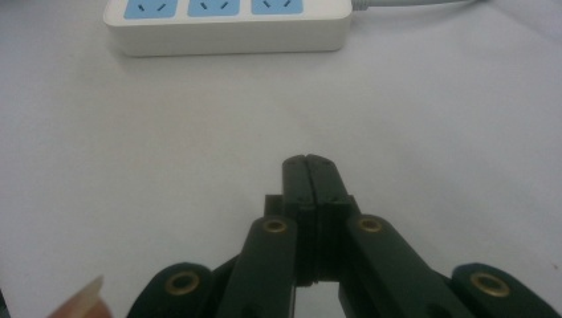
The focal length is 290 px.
The strip at (228, 27) or the spot at pixel (374, 252), which one's closer?
spot at pixel (374, 252)
Depth of the spot at pixel (460, 150) from the viewer, in cm?
17.6
Distance of the spot at pixel (386, 186) from the lens, in cm?
16.6
Tell me how far into the scene the spot at pixel (456, 231) sits, measured from the camera. (in cm)
15.5
how far the strip at (228, 27) from the spot at pixel (155, 39)
(in cm)
5.1
Compute the depth of the spot at pixel (203, 45) in camera coordinates. (in cm)
20.2
How much distance separates the camera from the spot at pixel (305, 17), in cm?
18.6
